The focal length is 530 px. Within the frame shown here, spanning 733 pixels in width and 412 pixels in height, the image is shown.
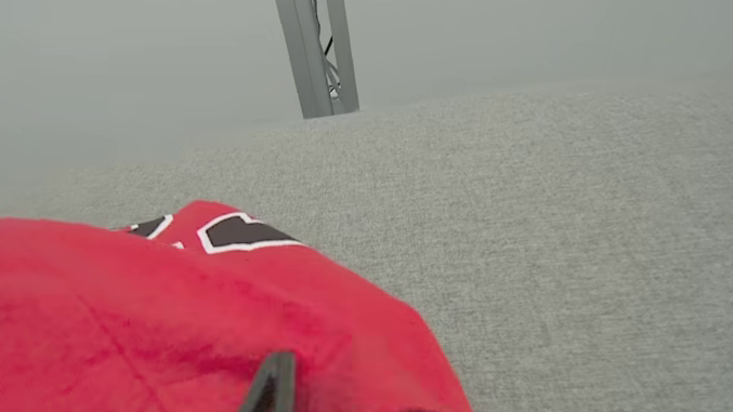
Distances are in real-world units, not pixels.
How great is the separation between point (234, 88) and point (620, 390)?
1.885 ft

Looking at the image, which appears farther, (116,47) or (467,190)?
(116,47)

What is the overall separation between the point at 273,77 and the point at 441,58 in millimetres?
185

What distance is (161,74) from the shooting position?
633mm

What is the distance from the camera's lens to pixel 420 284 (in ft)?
0.618

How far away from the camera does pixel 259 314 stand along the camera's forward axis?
0.108 meters

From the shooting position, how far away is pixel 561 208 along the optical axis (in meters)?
0.219

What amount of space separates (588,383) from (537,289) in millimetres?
40

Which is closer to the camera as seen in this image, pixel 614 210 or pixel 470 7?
pixel 614 210

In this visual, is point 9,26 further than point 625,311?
Yes

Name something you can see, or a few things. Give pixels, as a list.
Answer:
- garment (3, 372)

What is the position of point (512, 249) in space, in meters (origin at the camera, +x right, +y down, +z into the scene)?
(0.052, 0.016, 0.200)

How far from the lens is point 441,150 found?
10.94 inches

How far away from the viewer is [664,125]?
273 mm

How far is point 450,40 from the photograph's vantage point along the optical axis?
624 mm

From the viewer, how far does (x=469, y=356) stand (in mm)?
158

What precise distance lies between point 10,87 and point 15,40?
0.060 meters

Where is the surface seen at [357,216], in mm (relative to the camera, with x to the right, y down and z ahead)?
(-4, 5, 231)
